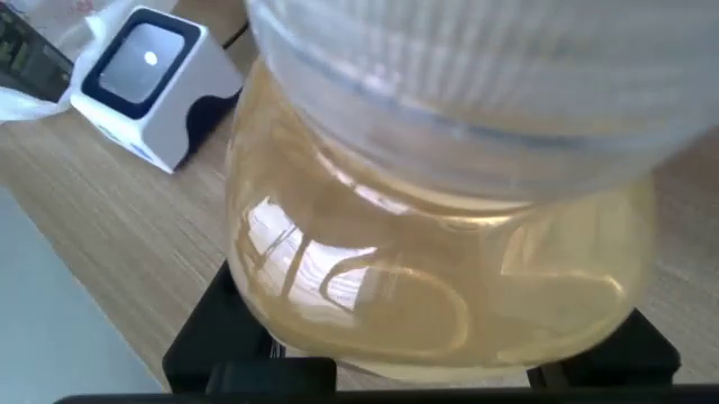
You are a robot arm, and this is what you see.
camera range to the spot at (187, 231) (cm)	29.0
estimated 3D distance, the spot at (130, 164) to the spot at (43, 225) (cm)	8.8
the spot at (23, 82) distance to camera (cm)	33.4
the spot at (30, 125) range from camera (cm)	37.1
the spot at (692, 278) distance from lens (cm)	22.1
